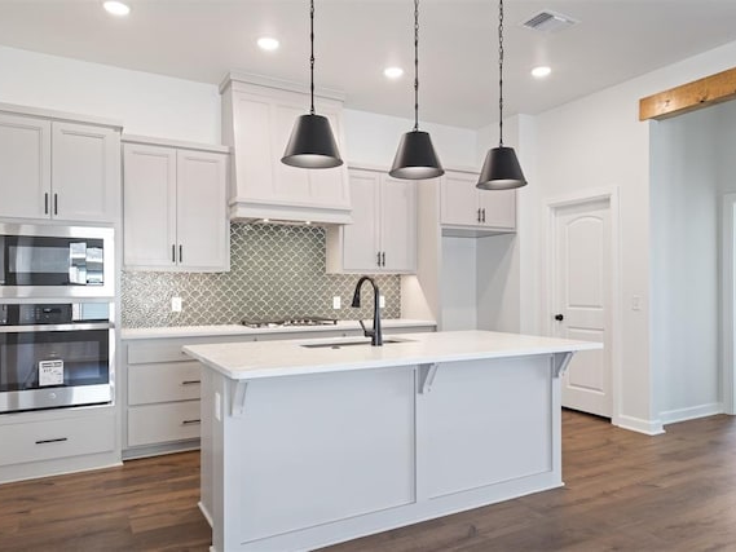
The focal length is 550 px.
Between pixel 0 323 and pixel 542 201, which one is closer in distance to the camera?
pixel 0 323

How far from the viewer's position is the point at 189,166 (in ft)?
14.7

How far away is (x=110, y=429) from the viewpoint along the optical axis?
12.7 ft

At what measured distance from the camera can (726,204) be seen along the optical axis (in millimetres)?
5326

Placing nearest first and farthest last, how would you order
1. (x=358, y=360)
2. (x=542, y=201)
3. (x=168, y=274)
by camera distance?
(x=358, y=360)
(x=168, y=274)
(x=542, y=201)

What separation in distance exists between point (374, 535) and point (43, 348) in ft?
8.23

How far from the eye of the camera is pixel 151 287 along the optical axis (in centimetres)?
465

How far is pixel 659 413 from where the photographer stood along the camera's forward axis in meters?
4.80

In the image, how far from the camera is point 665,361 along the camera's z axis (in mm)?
4915

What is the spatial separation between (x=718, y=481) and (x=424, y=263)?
2.97 metres

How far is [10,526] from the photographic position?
293cm

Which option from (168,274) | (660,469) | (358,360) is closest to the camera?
(358,360)

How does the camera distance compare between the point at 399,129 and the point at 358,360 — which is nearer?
the point at 358,360

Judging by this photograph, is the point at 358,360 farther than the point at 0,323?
No

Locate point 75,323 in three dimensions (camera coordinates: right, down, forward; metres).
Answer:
(-1.98, 0.33, 3.77)

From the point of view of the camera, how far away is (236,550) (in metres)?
2.47

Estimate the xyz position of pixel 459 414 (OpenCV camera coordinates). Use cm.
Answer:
(51, 78, 308)

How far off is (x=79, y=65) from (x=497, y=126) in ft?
13.3

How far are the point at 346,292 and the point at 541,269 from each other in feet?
6.78

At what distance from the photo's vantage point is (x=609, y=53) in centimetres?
427

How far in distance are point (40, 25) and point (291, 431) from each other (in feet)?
10.9

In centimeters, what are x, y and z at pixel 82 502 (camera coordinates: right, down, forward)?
(-167, 133, 325)

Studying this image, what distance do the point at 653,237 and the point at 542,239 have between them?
3.90ft
